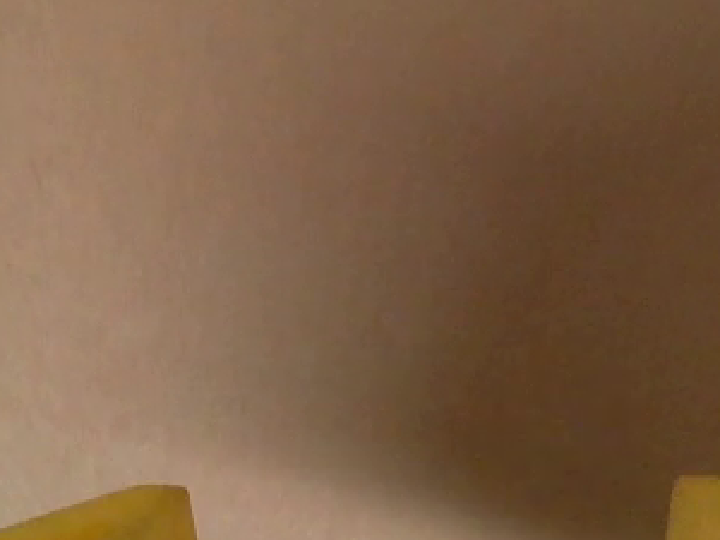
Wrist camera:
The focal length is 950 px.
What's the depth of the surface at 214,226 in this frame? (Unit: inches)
~6 inches
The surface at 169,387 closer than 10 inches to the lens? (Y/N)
Y
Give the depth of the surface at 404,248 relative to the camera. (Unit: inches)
~5 inches
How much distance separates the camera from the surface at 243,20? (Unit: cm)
~14 centimeters
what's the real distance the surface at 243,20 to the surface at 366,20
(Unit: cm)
~2 centimeters
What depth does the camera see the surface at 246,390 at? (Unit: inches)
~6 inches
